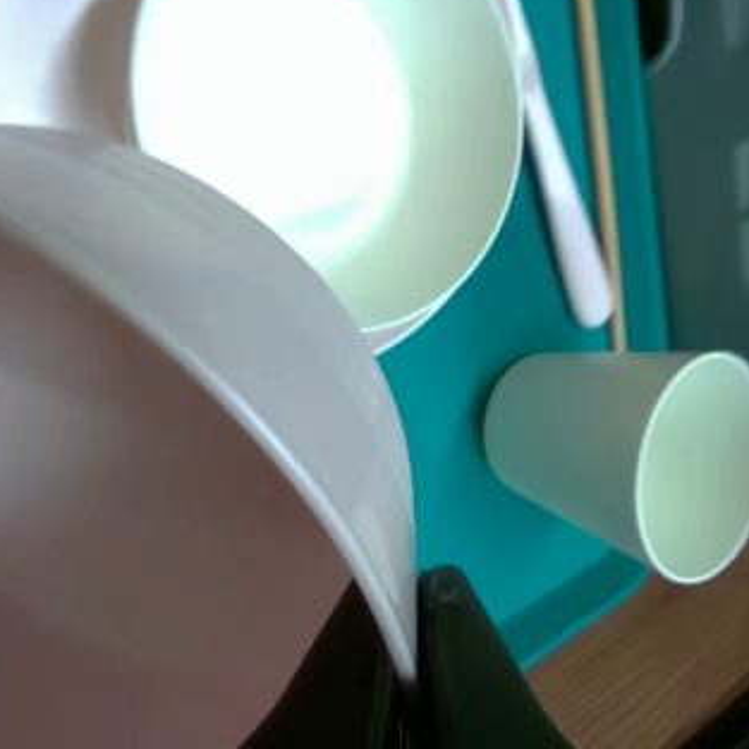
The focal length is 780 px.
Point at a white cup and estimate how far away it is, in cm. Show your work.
Location: (630, 436)
Edges: (628, 355), (628, 551)
Size in the image = 551 - 355 = 196 px
Real size: about 6.4 cm
Distance = focal length * real size / size in the image = 780 * 6.4 / 196 = 25.5 cm
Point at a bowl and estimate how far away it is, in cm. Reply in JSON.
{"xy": [326, 99], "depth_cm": 24.9}
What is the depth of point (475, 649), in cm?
6.9
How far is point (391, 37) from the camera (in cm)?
25.0
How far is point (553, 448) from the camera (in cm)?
26.6
